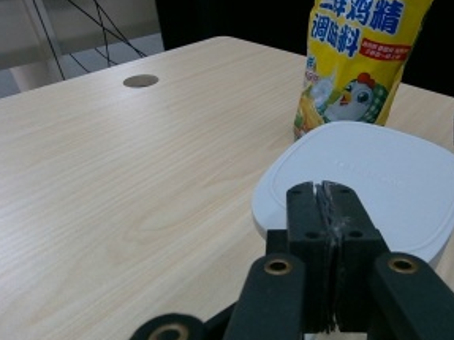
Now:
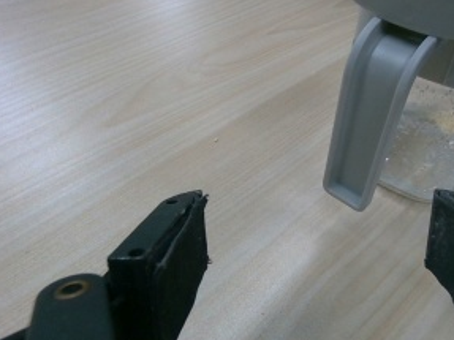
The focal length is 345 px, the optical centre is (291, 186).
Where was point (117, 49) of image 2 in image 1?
[53, 217]
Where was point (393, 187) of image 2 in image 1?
out of view
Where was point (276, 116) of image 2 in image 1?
[209, 291]
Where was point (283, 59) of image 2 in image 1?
[219, 216]
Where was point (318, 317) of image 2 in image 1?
out of view
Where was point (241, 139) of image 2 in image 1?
hidden
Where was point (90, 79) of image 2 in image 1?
[20, 259]
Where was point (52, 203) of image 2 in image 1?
out of view
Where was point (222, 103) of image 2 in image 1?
[156, 279]
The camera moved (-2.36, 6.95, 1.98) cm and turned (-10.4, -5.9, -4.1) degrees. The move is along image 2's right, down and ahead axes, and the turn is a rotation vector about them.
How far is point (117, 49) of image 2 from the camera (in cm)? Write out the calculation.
Same point in image 1: (53, 217)
Lens distortion: small
Without the rotation = (53, 217) rotated by (10.4, 5.9, 4.1) degrees = (102, 139)
Disparity in y = 139 - 49 = 90 px
Pixels from centre = 139 - 186 = -47 px
Depth = (focal length * move down - pixels from centre * move ahead) / disparity = (345 * 6.95 - (-47) * 1.98) / 90 = (2397.75 - (-93.06)) / 90 = 2490.81 / 90 = 27.7 cm
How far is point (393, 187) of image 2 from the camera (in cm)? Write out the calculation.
Same point in image 1: out of view, so can't triangulate
Estimated depth ≈ 17.7 cm
